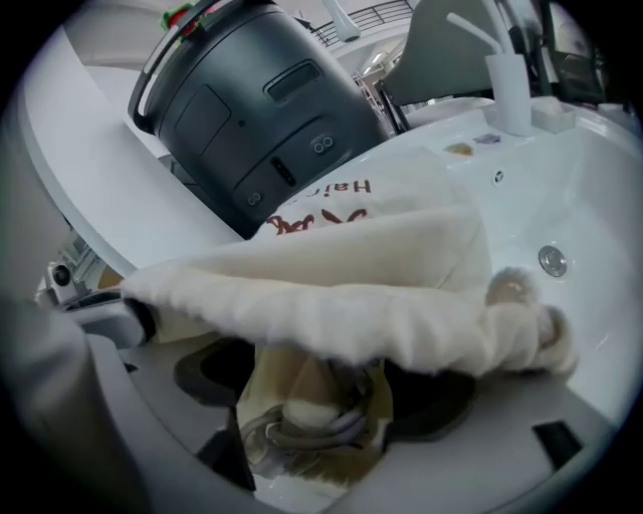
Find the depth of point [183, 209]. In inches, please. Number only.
11.5
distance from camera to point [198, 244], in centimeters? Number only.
30.9
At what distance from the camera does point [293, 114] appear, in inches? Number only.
10.3
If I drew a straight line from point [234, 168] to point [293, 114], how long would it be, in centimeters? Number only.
20.0
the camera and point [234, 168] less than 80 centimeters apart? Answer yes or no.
Yes
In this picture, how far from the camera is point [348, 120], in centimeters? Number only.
27.9
